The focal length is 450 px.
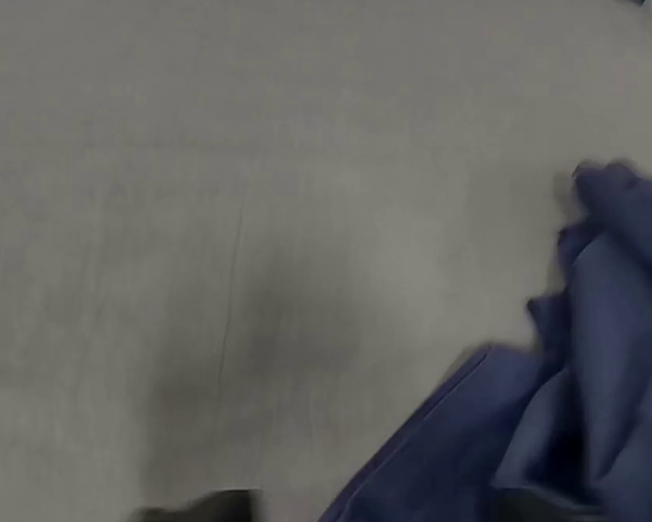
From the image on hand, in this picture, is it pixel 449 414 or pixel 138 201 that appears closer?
pixel 449 414

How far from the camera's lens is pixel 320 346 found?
169mm

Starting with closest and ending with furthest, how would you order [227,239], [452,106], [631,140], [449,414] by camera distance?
[449,414] < [227,239] < [452,106] < [631,140]

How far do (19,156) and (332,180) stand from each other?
0.176m

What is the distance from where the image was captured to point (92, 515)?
12.3 centimetres

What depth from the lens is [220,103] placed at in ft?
0.809

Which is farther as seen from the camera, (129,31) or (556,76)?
(556,76)

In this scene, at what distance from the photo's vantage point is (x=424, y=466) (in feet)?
0.467

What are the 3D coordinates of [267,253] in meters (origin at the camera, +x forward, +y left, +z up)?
(0.190, 0.025, 0.003)

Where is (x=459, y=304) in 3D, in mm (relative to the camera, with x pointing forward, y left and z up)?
(187, -58, -19)

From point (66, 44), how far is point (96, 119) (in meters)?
0.117

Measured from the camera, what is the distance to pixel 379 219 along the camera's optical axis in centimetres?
20.9

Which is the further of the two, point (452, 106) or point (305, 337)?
point (452, 106)

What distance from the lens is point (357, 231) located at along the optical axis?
0.203 metres

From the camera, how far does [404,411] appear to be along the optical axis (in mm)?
157

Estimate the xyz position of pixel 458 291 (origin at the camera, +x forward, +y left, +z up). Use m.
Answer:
(0.191, -0.059, -0.013)

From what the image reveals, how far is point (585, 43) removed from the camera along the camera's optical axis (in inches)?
16.17

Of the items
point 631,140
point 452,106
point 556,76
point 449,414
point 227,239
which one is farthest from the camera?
point 556,76

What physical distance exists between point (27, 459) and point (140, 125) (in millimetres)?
176

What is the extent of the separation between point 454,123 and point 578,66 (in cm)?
21.7

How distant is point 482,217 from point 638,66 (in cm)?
40.4

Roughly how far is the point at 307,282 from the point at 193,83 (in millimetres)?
157

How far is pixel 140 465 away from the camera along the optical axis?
5.33 inches
